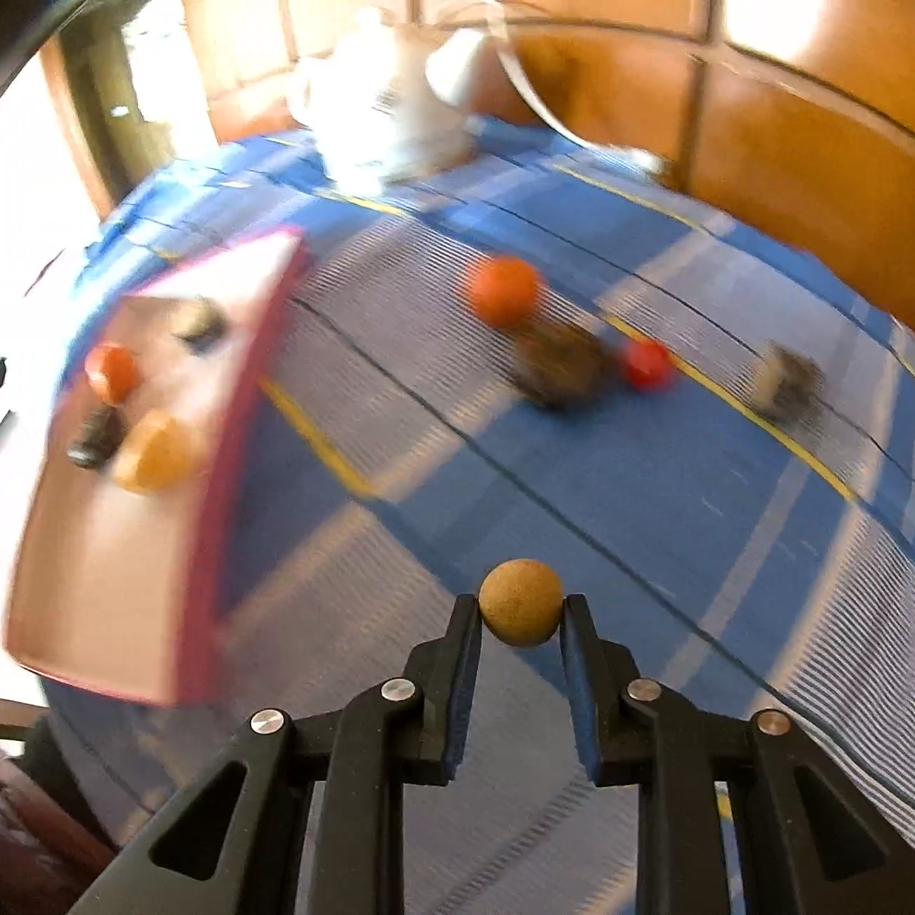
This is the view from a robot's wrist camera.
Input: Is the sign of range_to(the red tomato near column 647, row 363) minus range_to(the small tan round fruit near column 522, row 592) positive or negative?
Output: positive
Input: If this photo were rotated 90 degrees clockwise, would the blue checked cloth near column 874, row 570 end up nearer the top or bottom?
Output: bottom
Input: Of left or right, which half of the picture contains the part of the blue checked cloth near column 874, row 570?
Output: right
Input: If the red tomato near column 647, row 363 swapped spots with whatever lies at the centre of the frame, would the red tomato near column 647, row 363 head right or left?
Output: left
